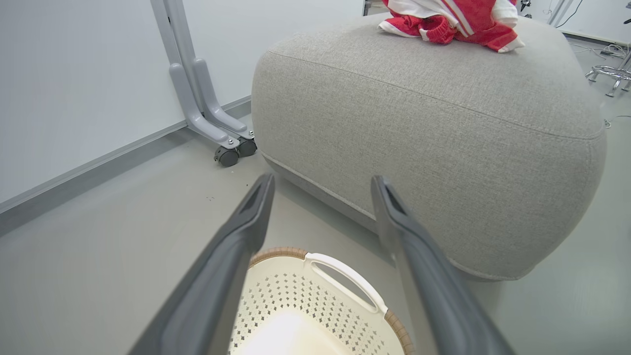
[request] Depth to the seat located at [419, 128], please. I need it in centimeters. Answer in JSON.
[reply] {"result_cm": 30}
